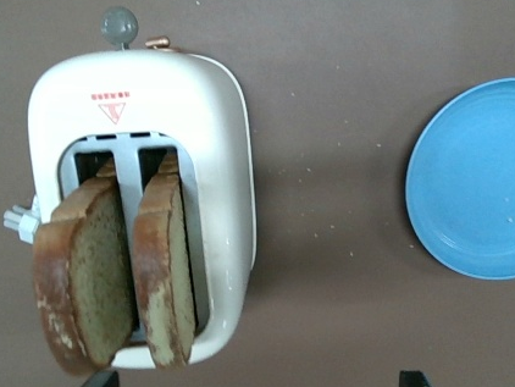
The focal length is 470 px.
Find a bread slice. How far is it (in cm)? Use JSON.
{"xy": [160, 258], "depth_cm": 24.5}
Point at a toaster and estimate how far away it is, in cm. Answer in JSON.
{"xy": [128, 105], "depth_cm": 29.5}
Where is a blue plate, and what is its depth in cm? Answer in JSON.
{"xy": [508, 175], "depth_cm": 46.8}
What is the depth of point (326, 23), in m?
0.440
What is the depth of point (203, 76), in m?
0.308
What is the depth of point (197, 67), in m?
0.307
